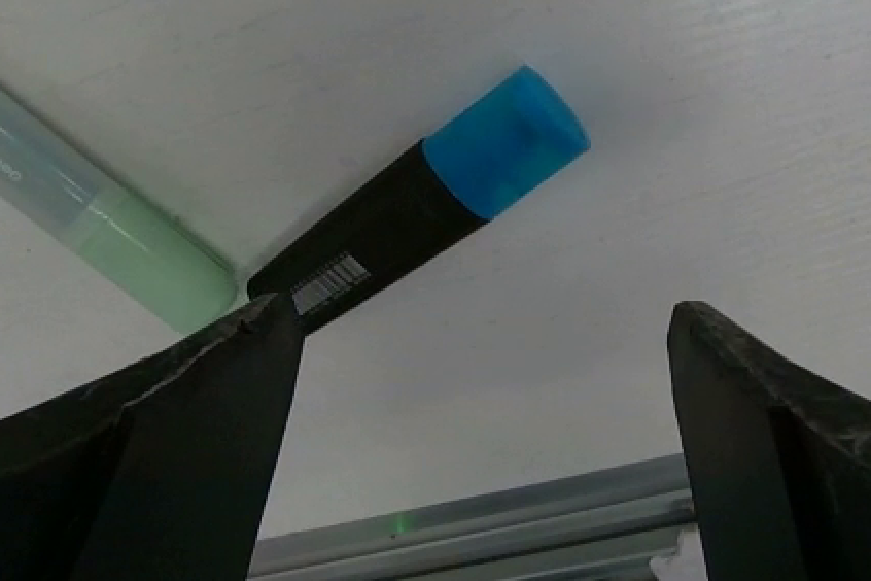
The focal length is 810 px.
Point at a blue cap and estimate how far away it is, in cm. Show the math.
Pixel: (517, 134)
Endpoints: (447, 189), (562, 102)
Size in pixels = √((562 - 447)² + (189 - 102)²) = 144 px
True size ≈ 3.5 cm
Depth = focal length · true size / size in pixels = 810 · 3.5 / 144 = 19.7 cm
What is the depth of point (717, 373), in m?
0.113
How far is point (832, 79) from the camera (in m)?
0.193
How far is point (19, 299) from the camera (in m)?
0.250
